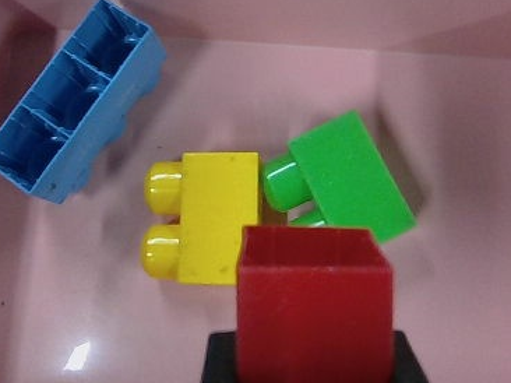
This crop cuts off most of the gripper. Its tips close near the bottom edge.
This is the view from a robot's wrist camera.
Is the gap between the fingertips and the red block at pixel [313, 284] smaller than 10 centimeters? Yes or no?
yes
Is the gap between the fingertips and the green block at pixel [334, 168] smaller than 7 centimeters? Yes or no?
no
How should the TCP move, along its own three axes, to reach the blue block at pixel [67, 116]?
left: 11.0 centimeters, then up: 4.9 centimeters, then forward: 17.8 centimeters
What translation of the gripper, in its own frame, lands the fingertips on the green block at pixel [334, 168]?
right: 2.4 centimeters, then up: 2.6 centimeters, then forward: 15.6 centimeters
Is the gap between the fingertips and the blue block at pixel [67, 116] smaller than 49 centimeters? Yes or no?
yes
